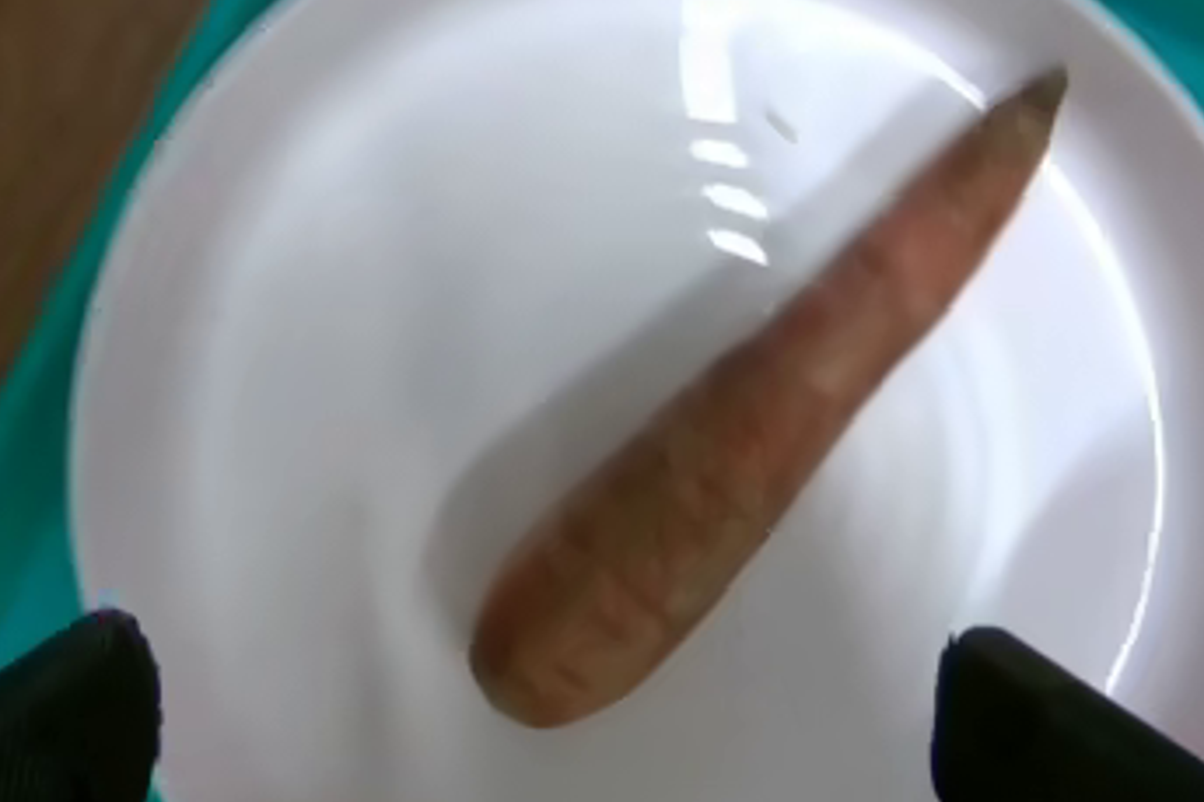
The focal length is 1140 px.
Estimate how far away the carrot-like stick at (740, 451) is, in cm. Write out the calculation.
Actual size ≈ 11.6 cm
Edge pixels: (491, 702), (1048, 144)
Size in pixels = sqrt((1048 - 491)^2 + (702 - 144)^2) = 788 px
Depth = focal length * actual size / size in pixels = 1140 * 11.6 / 788 = 16.8 cm
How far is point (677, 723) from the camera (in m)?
0.185
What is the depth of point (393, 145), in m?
0.193
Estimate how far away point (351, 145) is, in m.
0.193
